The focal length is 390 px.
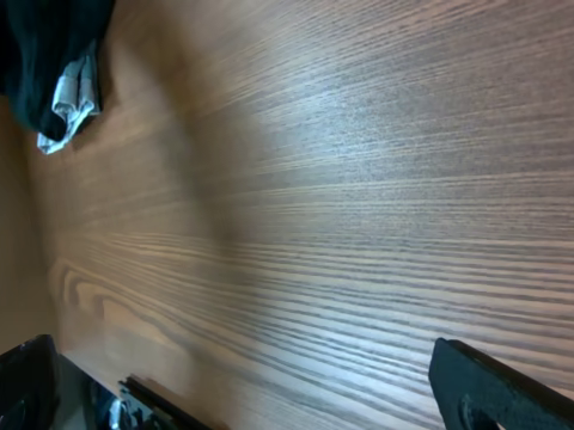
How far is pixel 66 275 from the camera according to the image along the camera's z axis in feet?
2.429

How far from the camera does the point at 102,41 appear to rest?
48.5cm

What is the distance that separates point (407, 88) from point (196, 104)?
0.212 m

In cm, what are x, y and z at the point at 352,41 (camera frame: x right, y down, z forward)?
(4.1, -11.1, 25.2)

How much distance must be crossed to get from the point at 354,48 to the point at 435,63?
2.15 inches

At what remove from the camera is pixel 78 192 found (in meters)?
0.624

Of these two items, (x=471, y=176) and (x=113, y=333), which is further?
(x=113, y=333)

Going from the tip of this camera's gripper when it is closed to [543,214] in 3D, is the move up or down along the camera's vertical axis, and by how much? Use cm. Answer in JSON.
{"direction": "up", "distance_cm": 3.5}

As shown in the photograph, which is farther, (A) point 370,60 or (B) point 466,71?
(A) point 370,60

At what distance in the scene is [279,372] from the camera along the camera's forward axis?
347 millimetres

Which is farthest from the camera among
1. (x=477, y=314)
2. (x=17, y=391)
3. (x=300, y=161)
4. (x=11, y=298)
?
(x=11, y=298)

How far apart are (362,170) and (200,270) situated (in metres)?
0.224

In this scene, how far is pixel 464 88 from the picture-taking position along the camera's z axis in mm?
213

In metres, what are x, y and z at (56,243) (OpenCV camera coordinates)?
(-0.471, 0.058, 0.753)

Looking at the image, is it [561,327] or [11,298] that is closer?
[561,327]

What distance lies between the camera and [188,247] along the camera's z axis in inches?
16.44

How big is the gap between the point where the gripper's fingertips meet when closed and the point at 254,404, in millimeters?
324

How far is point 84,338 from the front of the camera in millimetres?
721

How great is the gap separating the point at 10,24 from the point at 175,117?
27.2 cm

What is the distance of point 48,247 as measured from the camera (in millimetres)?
798

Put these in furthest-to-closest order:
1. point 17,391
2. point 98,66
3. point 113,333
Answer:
point 113,333, point 98,66, point 17,391

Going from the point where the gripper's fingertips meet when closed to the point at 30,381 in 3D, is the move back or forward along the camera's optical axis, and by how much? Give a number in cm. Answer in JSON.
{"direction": "back", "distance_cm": 1.7}

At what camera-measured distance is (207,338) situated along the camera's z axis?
42.1 centimetres

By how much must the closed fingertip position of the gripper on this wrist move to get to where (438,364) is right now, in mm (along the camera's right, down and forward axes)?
(45, 2, 2)

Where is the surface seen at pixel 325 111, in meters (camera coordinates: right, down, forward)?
(0.026, -0.072, 0.273)

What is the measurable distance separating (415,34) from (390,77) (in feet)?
0.085

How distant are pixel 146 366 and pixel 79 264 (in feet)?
0.830
